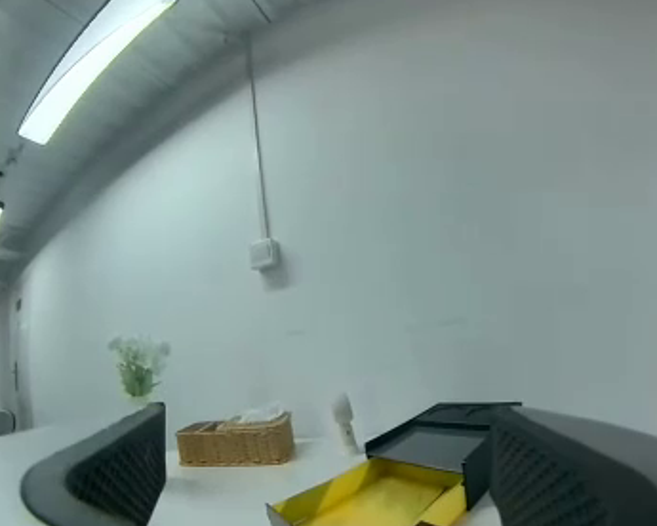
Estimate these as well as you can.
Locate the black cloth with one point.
Black cloth not found.

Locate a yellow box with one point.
x=372, y=521

